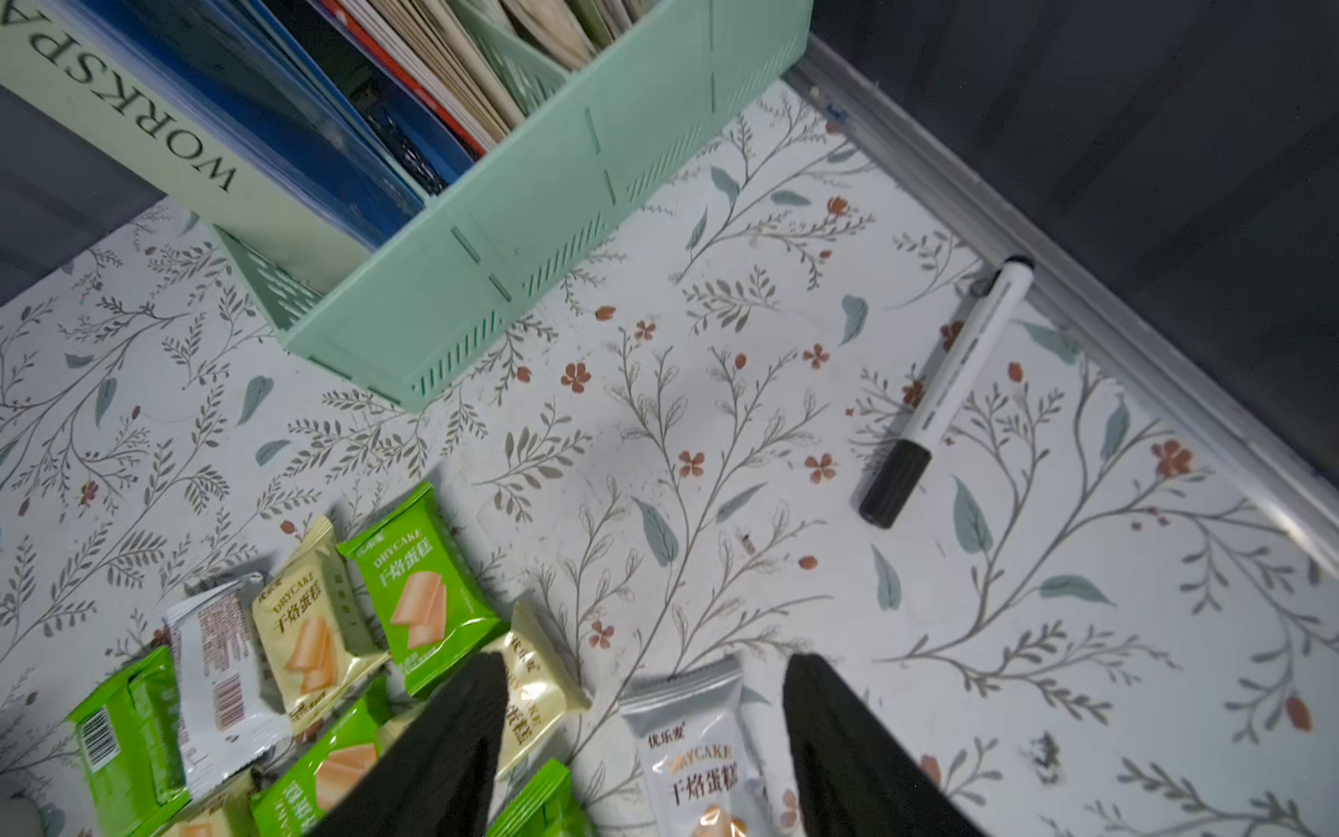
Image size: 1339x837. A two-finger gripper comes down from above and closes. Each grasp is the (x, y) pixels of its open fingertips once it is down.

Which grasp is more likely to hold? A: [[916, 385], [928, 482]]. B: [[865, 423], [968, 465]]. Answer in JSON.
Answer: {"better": "B", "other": "slips"}

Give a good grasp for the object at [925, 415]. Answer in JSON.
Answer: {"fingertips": [[877, 406], [969, 459]]}

